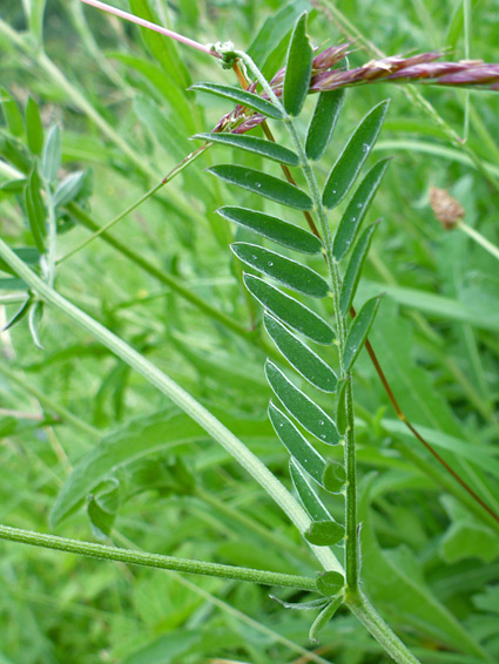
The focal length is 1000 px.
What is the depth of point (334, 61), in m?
0.154
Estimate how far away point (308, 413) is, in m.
0.169
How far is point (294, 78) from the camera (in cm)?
15.3
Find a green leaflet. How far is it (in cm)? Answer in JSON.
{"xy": [353, 156], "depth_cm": 15.7}
